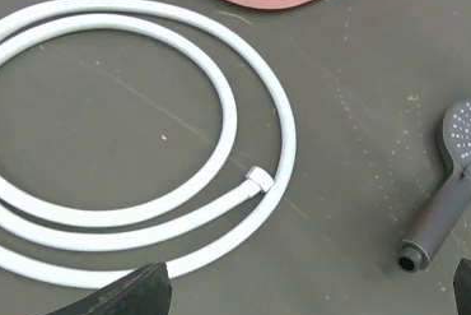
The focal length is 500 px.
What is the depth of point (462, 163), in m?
0.495
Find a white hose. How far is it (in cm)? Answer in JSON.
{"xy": [10, 35], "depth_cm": 47.4}
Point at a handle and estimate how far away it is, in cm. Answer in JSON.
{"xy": [429, 232], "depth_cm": 42.3}
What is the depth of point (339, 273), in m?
0.441
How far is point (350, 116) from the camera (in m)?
0.524
